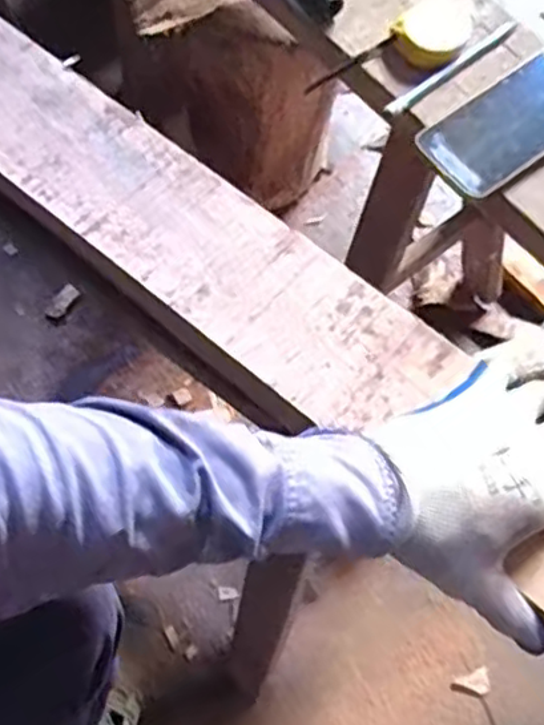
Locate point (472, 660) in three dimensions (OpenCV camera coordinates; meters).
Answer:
(0.235, 0.352, 0.898)

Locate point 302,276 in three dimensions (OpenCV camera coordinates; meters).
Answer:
(0.020, -0.057, 0.503)

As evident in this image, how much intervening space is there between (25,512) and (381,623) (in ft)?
2.245

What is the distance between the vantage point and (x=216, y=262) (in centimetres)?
49.9

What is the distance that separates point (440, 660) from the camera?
894 millimetres

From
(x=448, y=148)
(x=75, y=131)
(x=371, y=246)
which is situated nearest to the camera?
(x=75, y=131)

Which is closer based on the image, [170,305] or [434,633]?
[170,305]

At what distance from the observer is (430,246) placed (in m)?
0.857

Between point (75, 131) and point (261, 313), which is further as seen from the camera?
point (75, 131)

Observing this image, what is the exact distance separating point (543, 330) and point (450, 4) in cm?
55.6

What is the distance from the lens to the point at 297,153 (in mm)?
1027

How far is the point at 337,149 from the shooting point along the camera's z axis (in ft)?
4.036

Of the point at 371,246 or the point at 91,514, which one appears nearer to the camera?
the point at 91,514

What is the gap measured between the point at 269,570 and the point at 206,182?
0.410 m

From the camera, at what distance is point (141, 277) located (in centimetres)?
48.9

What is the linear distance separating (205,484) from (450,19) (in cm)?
51.3

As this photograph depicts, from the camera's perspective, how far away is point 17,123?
1.754 feet

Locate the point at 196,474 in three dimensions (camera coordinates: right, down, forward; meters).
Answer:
(-0.035, 0.051, 0.339)

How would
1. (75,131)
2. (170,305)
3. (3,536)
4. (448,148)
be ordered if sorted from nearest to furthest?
(3,536) < (170,305) < (75,131) < (448,148)

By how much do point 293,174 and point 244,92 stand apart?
19.0cm

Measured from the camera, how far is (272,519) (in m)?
0.360

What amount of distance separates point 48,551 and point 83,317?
0.767 m

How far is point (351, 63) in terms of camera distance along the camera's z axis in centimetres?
65.0
